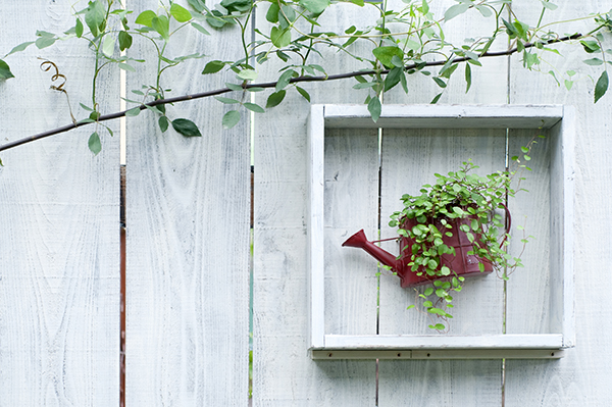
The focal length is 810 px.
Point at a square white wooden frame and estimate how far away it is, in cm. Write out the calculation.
Position in the image: (557, 240)
Opposite edges: (371, 358), (526, 105)
Apparent size = √((526 - 371)² + (358 - 105)²) = 297 px
Real size ≈ 34.3 cm
Depth = focal length · real size / apparent size = 810 · 34.3 / 297 = 93.5 cm
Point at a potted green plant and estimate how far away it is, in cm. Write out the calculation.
Position in the image: (451, 235)
Opposite edges: (402, 284), (532, 141)
Apparent size = √((532 - 402)² + (284 - 141)²) = 193 px
Real size ≈ 21.9 cm
Depth = focal length · real size / apparent size = 810 · 21.9 / 193 = 91.9 cm
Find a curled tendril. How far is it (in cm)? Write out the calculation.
Position in the image: (55, 78)
Opposite edges: (41, 58), (75, 123)
Apparent size = √((75 - 41)² + (123 - 58)²) = 73 px
Real size ≈ 9.0 cm
Depth = focal length · real size / apparent size = 810 · 9.0 / 73 = 99.9 cm
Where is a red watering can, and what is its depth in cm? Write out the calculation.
Position in the image: (450, 261)
Opposite edges: (342, 245), (509, 229)
Apparent size = √((509 - 342)² + (245 - 229)²) = 168 px
Real size ≈ 19.1 cm
Depth = focal length · real size / apparent size = 810 · 19.1 / 168 = 92.1 cm
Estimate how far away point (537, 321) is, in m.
0.984
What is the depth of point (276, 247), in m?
0.986
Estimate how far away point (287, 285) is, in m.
0.985
